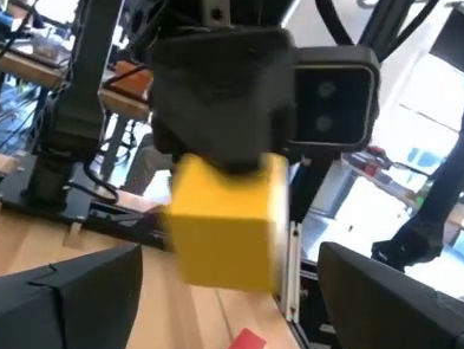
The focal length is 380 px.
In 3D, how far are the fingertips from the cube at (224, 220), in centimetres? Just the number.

1.6

